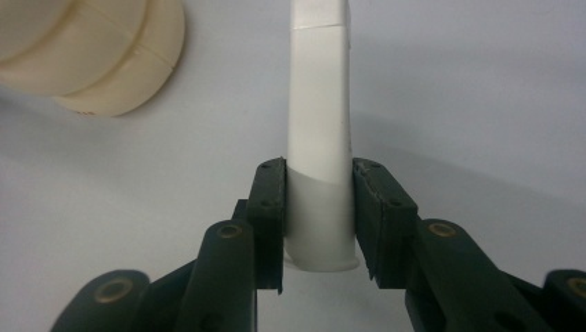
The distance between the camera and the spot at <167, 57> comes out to 17.4 centimetres.
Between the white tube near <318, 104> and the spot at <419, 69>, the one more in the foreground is the white tube near <318, 104>.
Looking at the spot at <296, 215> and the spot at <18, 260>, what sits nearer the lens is the spot at <296, 215>.
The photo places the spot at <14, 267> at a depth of 20.4 centimetres.
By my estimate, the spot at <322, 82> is 8.4 centimetres from the camera.
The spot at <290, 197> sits 9.1 centimetres from the camera.
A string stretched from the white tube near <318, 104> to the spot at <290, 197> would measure 2.9 centimetres.
